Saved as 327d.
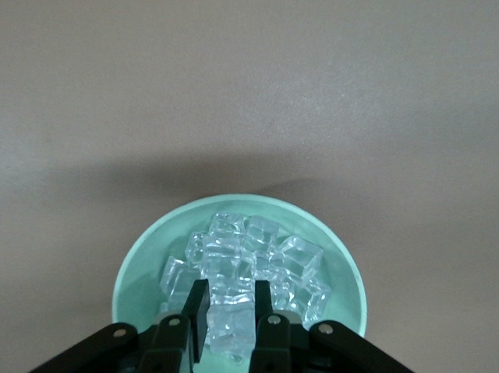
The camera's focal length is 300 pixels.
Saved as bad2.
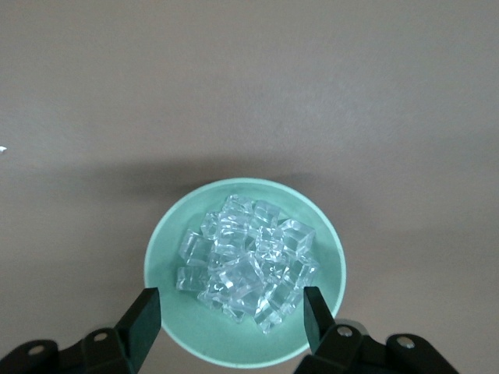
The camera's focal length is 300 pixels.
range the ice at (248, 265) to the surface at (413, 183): 15.4 cm
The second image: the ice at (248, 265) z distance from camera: 24.2 cm
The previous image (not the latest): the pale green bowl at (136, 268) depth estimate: 17.3 cm
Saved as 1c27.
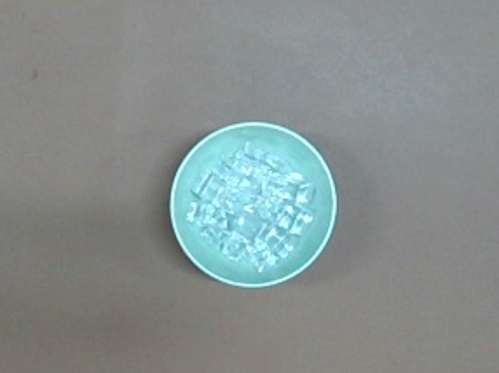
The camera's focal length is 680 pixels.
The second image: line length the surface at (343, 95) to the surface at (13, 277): 32.6 cm
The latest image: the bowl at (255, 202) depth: 58.7 cm
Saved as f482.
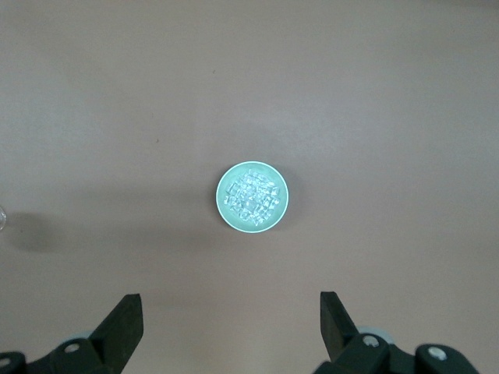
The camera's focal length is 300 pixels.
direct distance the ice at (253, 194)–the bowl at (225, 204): 5.9 cm
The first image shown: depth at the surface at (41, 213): 21.4 cm
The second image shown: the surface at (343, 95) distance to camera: 24.5 cm
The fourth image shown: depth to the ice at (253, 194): 59.9 cm
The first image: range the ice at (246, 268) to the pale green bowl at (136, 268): 6.8 cm
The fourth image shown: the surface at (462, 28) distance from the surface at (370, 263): 50.7 cm
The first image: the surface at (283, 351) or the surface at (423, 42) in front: The surface at (283, 351)
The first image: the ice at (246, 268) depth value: 19.8 cm
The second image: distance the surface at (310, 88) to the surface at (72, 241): 24.2 cm
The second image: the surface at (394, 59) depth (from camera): 24.1 cm
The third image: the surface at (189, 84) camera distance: 59.7 cm
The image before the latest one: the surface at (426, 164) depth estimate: 61.3 cm
